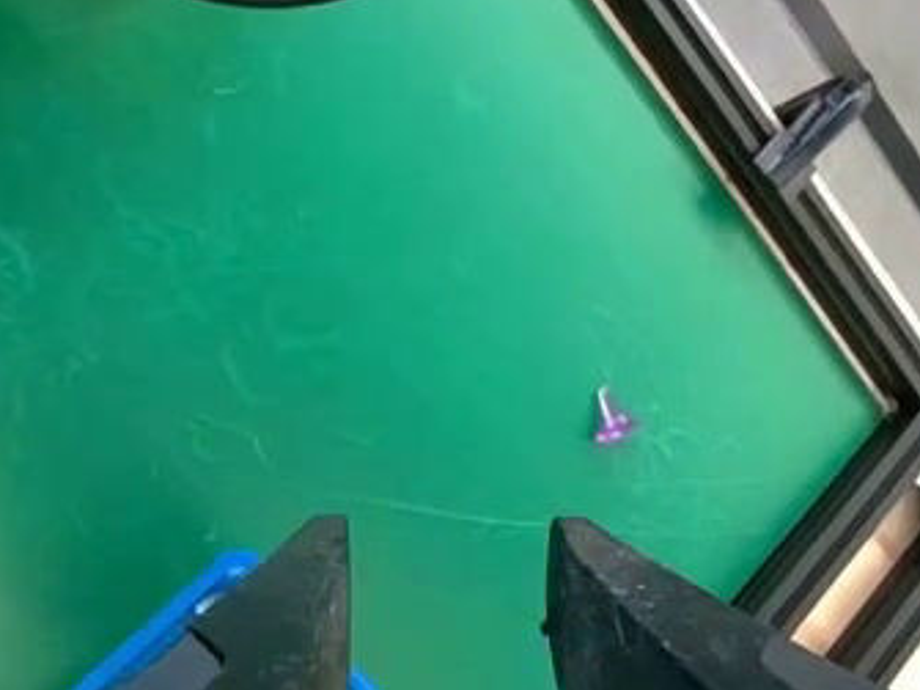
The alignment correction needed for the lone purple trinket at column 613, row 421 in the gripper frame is 0.082 metres to the right and 0.079 metres down.
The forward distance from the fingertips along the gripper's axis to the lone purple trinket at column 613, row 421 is 0.255 metres.
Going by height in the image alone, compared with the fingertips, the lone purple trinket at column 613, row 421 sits higher.
